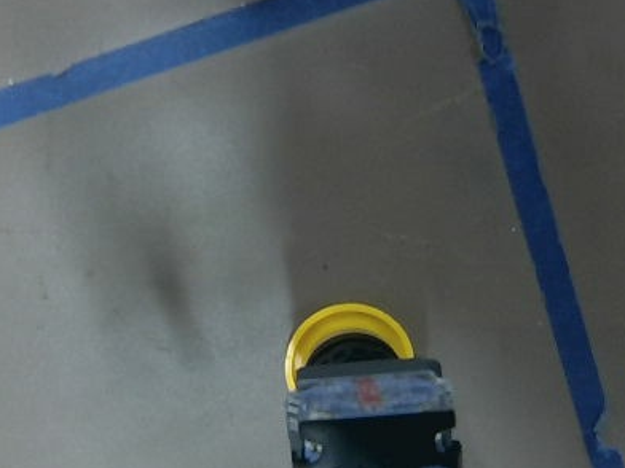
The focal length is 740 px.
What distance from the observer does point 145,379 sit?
22.4cm

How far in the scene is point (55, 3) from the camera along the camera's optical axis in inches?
8.16

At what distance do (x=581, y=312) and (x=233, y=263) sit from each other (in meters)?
0.11

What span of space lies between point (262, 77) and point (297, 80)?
10mm

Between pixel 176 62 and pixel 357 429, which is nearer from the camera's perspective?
pixel 357 429

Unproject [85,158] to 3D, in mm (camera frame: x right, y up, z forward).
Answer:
(-66, 22, 214)

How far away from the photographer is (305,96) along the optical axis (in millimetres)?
214

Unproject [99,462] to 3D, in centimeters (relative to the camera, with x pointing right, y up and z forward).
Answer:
(-6.6, -7.1, 22.7)

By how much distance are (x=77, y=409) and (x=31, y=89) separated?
97 mm

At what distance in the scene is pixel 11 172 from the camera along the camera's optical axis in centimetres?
21.3

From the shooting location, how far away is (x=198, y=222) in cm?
21.8

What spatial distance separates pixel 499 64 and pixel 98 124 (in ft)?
0.38

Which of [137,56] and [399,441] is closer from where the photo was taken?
[399,441]

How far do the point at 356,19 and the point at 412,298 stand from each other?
83 millimetres

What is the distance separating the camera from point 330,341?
213mm

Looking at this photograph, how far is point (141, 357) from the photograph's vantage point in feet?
0.73

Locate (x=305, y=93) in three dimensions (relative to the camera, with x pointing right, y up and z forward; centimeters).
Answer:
(-0.2, 4.1, 21.4)

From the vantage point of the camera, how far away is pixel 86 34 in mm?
209

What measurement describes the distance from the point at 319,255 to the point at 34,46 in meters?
0.10

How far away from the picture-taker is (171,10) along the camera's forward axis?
209 millimetres

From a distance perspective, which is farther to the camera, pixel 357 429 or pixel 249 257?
pixel 249 257
